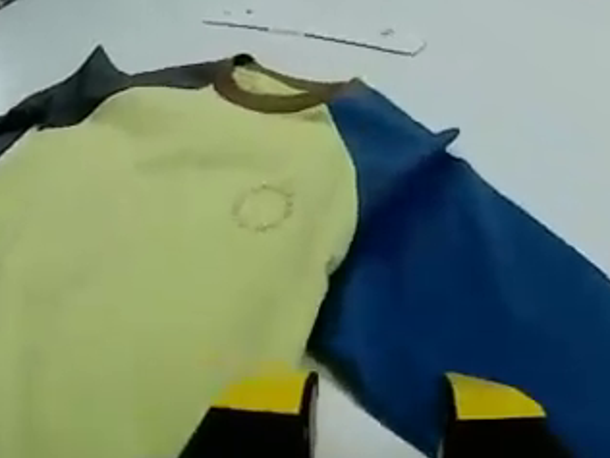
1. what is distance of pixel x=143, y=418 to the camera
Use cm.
14.8 centimetres from the camera.
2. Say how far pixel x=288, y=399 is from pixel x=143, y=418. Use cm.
The distance is about 9.2 centimetres.
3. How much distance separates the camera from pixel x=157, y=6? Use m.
Close to 0.573 metres.
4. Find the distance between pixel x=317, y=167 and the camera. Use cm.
It's roughly 23.5 centimetres from the lens.
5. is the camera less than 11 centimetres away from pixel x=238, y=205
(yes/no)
No
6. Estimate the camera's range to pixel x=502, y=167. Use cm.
I'd say 23.0 centimetres.
